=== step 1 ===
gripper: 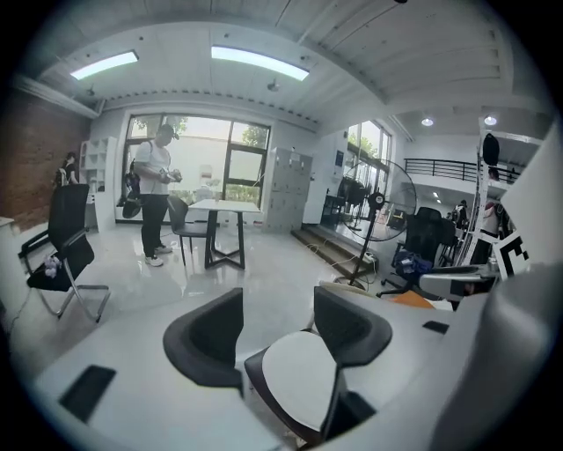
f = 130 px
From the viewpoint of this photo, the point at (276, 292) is 138 cm away.
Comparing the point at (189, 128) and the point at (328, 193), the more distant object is the point at (328, 193).
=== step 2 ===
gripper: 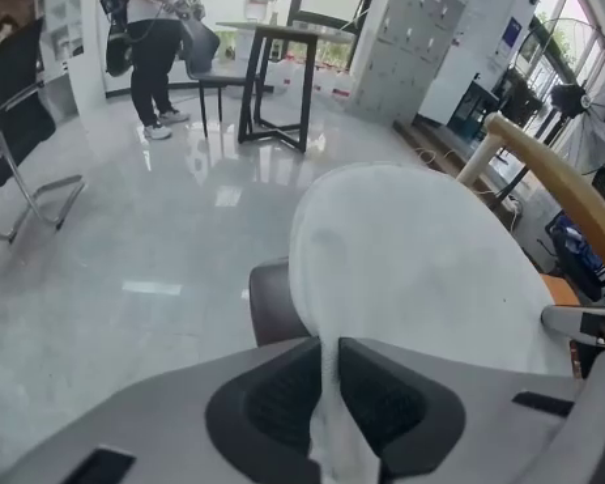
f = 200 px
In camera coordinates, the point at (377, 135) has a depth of 208 cm.
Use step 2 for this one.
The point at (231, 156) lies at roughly 131 cm from the camera.
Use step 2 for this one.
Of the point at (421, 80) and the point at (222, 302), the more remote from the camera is the point at (421, 80).
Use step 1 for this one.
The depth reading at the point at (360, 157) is 477 cm.
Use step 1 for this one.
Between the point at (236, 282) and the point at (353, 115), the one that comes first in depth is the point at (236, 282).
